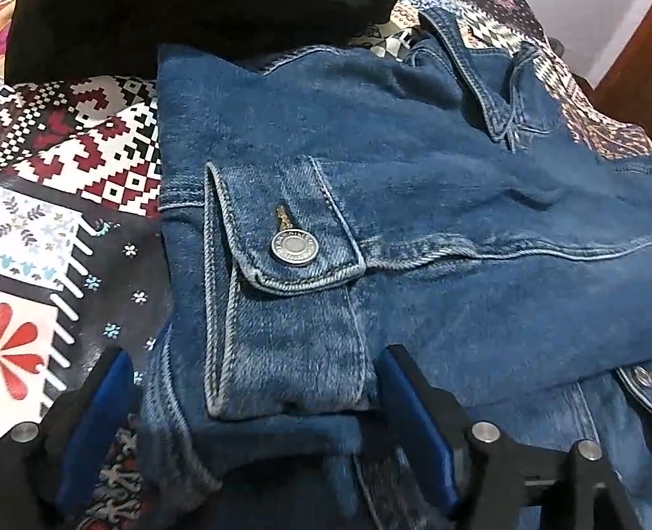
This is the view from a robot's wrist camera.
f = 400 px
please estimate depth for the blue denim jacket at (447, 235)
In camera coordinates, the blue denim jacket at (447, 235) has a depth of 0.169 metres.
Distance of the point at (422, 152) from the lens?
Along the camera's viewing axis, the point at (422, 152) is 0.216 metres out.
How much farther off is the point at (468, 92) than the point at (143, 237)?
The distance from the camera to the point at (468, 92) exceeds that to the point at (143, 237) by 0.092 metres.
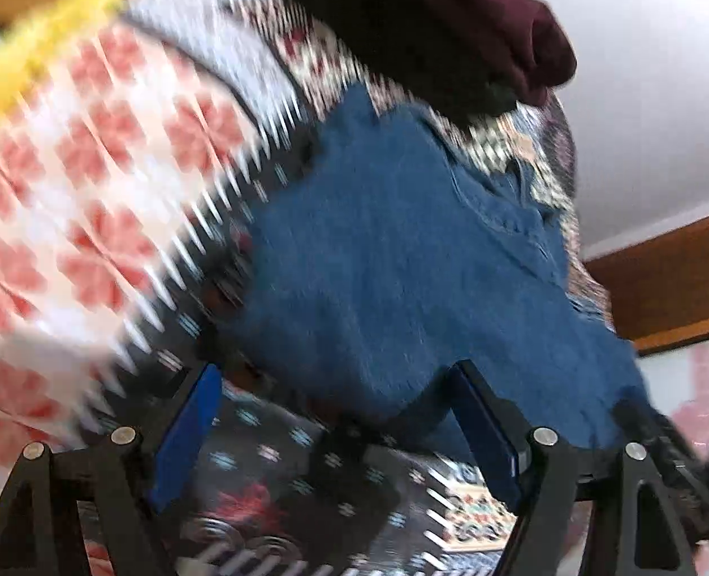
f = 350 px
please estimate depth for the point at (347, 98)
In camera coordinates, the point at (347, 98) has a depth of 0.210 metres.
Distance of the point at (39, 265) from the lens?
Along the camera's viewing axis, the point at (39, 265) is 0.090 metres out.
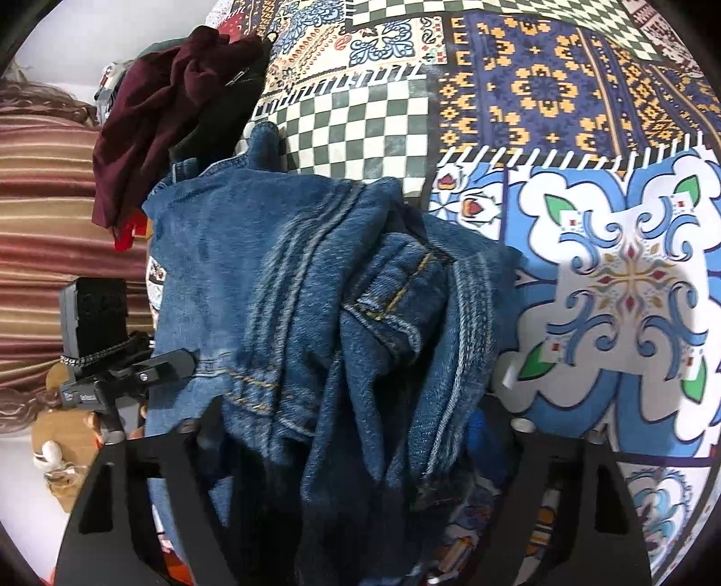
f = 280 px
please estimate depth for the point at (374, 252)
In camera coordinates, the point at (374, 252) has a depth of 0.106 metres.
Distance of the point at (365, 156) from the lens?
Along the camera's viewing axis, the point at (365, 156) is 0.191 metres out.
